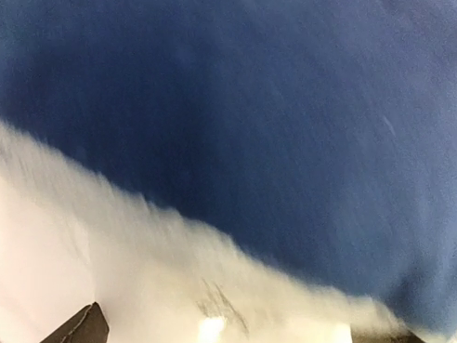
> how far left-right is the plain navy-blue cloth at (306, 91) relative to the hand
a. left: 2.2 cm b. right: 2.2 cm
b.
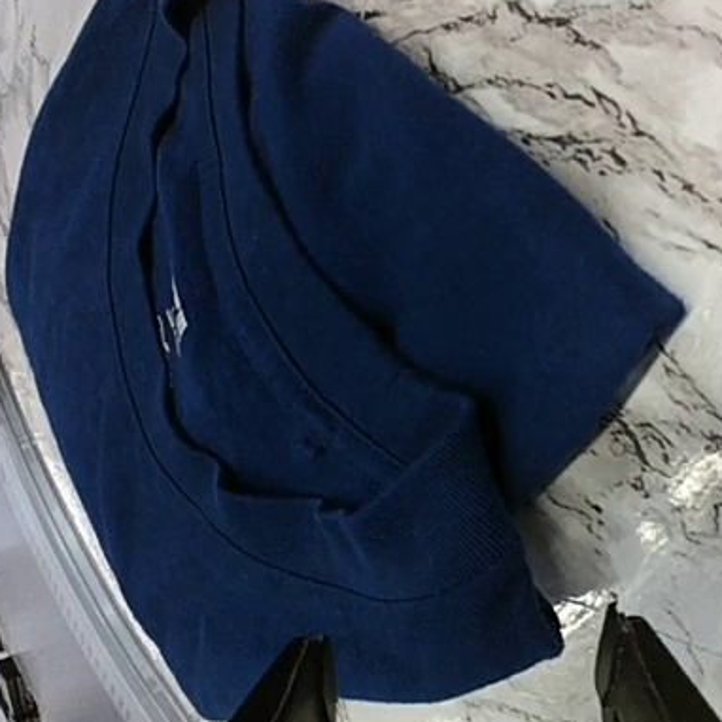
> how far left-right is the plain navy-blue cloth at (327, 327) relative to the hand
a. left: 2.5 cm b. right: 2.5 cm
a.
